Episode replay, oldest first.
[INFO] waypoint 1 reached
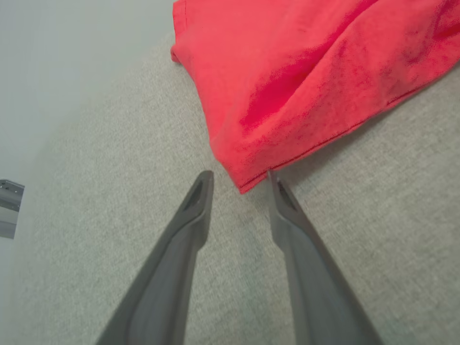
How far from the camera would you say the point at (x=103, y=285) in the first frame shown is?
approx. 6.7 in

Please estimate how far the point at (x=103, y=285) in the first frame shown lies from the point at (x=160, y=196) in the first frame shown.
approx. 3.0 in

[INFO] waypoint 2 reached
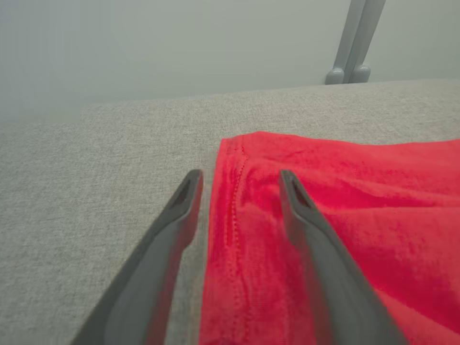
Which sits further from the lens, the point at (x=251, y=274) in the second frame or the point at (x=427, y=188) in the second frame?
the point at (x=427, y=188) in the second frame

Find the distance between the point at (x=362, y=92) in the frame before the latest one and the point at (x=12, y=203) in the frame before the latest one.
approx. 40.3 in

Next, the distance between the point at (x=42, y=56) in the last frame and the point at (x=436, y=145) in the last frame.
approx. 24.2 in

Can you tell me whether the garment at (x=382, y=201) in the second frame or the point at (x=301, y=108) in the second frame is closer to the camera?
the garment at (x=382, y=201) in the second frame

